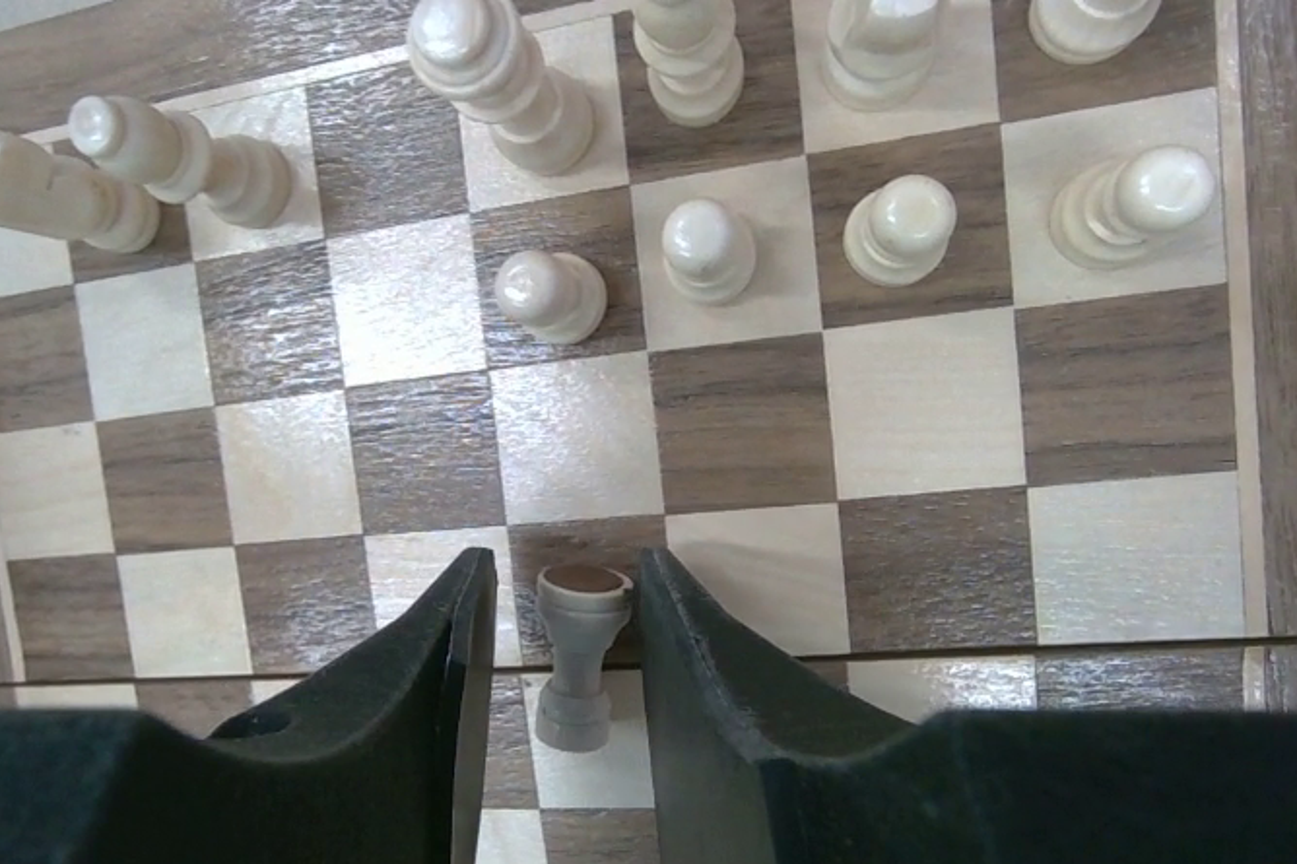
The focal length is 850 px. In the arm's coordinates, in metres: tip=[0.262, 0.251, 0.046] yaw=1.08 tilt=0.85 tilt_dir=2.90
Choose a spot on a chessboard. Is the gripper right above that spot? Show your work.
Chessboard: at (1008, 474)
Going straight down, the gripper lands at: (565, 565)
Gap right in the picture ~ 0.073 m
Gap up in the picture ~ 0.016 m
Picture right, in the arm's axes = (cos(yaw), sin(yaw)) = (cos(1.08), sin(1.08)) = (0.471, 0.882)
Picture up, in the arm's axes = (-sin(yaw), cos(yaw)) = (-0.882, 0.471)
Move = gap right * picture right + gap up * picture up = 0.073 * (0.471, 0.882) + 0.016 * (-0.882, 0.471) = (0.020, 0.072) m
Target = tip + move = (0.262, 0.251) + (0.020, 0.072) = (0.282, 0.323) m
Length of the move = sqrt(0.020**2 + 0.072**2) = 0.075 m
Lined up (within 0.02 m)? 0.075 >= 0.02, so no
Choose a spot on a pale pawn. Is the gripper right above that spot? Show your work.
Pale pawn: at (1138, 199)
Going straight down, the gripper lands at: (565, 565)
Gap right in the picture ~ 0.083 m
Gap up in the picture ~ 0.055 m
Picture right, in the arm's axes = (cos(yaw), sin(yaw)) = (cos(1.08), sin(1.08)) = (0.471, 0.882)
Picture up, in the arm's axes = (-sin(yaw), cos(yaw)) = (-0.882, 0.471)
Move = gap right * picture right + gap up * picture up = 0.083 * (0.471, 0.882) + 0.055 * (-0.882, 0.471) = (-0.009, 0.099) m
Target = tip + move = (0.262, 0.251) + (-0.009, 0.099) = (0.253, 0.350) m
Length of the move = sqrt((-0.009)**2 + 0.099**2) = 0.099 m
Lined up (within 0.02 m)? 0.099 >= 0.02, so no
